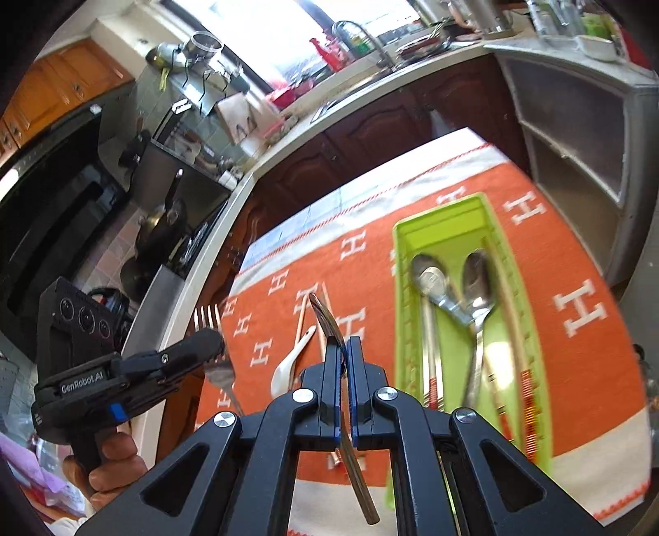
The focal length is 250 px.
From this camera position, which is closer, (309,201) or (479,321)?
(479,321)

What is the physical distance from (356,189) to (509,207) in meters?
0.331

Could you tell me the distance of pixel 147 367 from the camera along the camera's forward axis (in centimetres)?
10.7

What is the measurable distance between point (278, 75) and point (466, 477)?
7.446 feet

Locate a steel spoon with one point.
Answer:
(325, 319)

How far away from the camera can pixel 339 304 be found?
0.352 meters

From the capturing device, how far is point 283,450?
0.182 ft

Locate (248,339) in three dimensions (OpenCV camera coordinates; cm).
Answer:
(-17.0, 10.7, 44.0)

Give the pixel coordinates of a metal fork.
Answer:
[220, 375]

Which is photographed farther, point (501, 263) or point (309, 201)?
point (309, 201)

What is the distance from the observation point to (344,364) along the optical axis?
0.355ft

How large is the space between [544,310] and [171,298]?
2.474 ft

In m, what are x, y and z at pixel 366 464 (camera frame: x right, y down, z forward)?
(0.025, 0.177, 0.199)

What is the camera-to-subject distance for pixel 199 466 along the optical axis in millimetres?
49

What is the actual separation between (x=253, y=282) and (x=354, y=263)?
28.0cm

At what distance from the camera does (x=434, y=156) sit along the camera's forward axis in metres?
0.423

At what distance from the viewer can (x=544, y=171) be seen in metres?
0.678

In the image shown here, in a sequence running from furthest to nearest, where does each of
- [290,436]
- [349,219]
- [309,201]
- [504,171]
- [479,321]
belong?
[309,201]
[349,219]
[504,171]
[479,321]
[290,436]

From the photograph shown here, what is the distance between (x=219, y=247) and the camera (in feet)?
2.311
